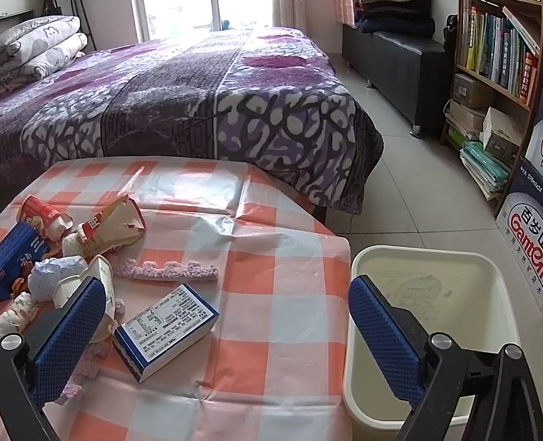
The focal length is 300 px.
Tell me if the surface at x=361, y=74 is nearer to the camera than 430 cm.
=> yes
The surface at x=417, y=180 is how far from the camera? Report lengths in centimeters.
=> 93.8
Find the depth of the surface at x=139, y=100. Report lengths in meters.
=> 0.564
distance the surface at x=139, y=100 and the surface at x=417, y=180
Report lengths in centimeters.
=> 88.3
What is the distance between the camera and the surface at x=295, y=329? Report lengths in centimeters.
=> 28.3
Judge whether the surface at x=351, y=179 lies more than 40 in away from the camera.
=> no
